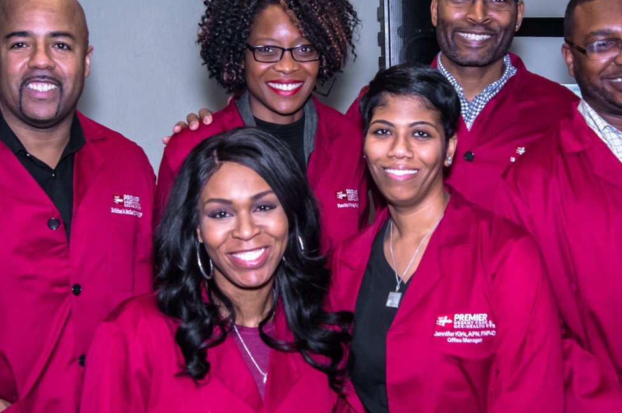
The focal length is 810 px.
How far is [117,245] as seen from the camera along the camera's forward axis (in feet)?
7.25

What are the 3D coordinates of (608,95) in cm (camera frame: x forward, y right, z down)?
(218, 81, -30)

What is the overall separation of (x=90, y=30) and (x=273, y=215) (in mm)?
3051

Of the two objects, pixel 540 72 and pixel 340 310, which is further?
pixel 540 72

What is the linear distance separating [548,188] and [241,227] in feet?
2.81

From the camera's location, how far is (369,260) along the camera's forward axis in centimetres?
204

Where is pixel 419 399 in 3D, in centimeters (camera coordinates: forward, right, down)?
(183, 25, 44)

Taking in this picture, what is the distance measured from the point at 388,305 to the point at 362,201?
0.90 meters

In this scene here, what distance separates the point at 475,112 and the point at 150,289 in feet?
3.95

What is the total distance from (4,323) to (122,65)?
2749mm

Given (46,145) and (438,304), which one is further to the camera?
(46,145)

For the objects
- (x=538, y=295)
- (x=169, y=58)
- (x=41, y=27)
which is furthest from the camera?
(x=169, y=58)

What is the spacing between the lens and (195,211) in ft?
6.19

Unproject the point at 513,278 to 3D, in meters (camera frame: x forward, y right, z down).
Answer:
(1.78, 0.45, 0.16)

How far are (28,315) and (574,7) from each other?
1.71m

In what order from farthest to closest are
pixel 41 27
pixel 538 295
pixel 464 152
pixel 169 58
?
pixel 169 58 > pixel 464 152 > pixel 41 27 > pixel 538 295

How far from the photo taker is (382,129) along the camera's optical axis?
1.96m

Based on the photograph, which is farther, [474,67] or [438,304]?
[474,67]

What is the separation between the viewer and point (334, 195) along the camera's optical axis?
2.62 meters

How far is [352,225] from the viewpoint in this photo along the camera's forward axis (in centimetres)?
266

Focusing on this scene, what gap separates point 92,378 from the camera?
1696 millimetres

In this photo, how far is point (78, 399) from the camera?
6.91ft

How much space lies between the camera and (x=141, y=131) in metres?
4.62
